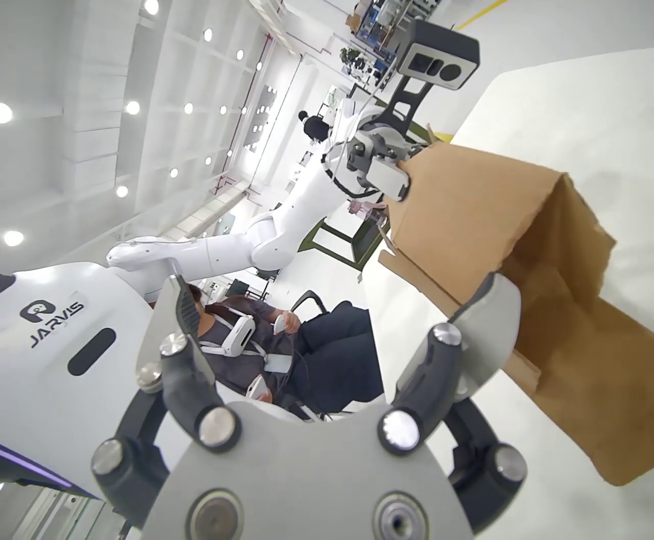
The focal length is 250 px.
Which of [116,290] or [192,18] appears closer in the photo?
[116,290]

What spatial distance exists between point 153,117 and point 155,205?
1.85 metres

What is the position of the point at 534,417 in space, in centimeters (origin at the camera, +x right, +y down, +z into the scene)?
(21.0, 15.1, 21.2)

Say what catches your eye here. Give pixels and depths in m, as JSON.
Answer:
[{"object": "carton", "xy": [474, 219], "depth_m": 0.130}]

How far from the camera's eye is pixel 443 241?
0.15 m

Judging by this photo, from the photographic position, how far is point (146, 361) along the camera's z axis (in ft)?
0.27

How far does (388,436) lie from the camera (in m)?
0.05

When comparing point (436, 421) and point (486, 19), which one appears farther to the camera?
point (486, 19)

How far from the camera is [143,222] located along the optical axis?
17.115 ft

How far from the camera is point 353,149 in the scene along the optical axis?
9.03 inches

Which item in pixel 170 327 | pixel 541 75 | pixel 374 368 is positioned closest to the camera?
pixel 170 327

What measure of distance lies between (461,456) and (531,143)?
0.46 metres

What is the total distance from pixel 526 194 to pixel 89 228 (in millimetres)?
5895

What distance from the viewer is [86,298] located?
0.32 meters

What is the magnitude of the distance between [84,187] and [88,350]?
5.29m

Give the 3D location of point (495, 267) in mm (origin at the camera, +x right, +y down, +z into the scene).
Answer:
(90, 4, 118)

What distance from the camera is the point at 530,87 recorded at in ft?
1.26

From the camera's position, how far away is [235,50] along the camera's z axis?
206.95 inches
